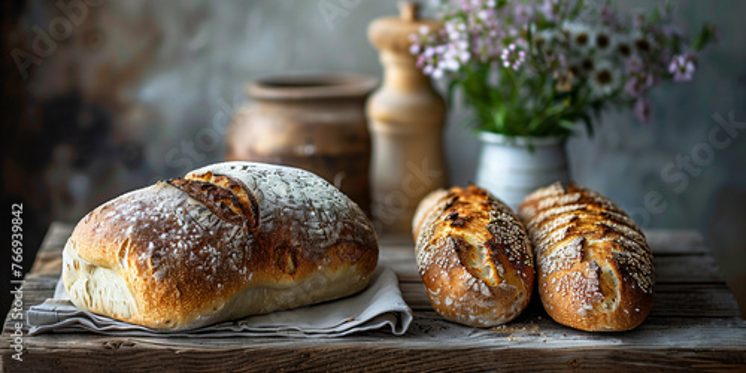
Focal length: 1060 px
Q: How long would the gray napkin under bread at x=269, y=324 be if I held it up to a ruler? Use mm. Reply in plain English.
A: Probably 298 mm.
Q: Would the white ceramic vase at x=519, y=166 go between two walls 50 mm apart? Write 1 for yes and 0 for no.
A: 0
Q: how far away is the gray napkin under bread at x=269, y=324 from the ceramic jar at x=308, y=129
Use mm. Reply in plain English.
A: Approximately 310 mm.
Q: how long is the thing, the crusty bread roll at x=218, y=246
Use mm. Reply in plain English.
A: around 242 mm
